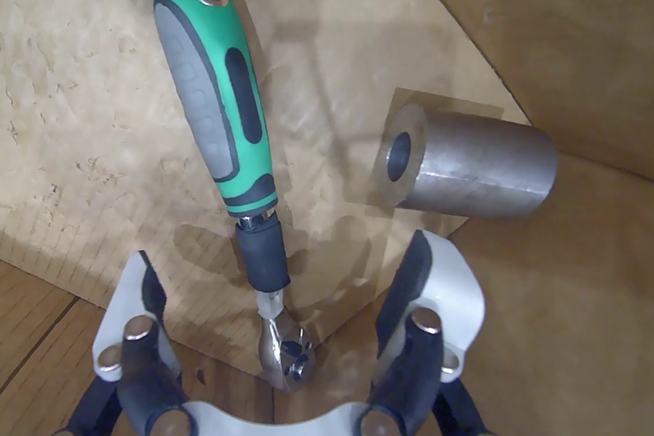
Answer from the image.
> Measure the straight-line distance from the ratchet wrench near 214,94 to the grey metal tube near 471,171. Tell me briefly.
Looks like 0.092 metres.
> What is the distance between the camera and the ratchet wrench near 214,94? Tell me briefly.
Estimated at 0.089 metres.
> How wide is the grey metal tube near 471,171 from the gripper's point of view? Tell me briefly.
Something like 0.038 metres.
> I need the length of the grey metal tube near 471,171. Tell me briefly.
Best guess, 0.066 metres.
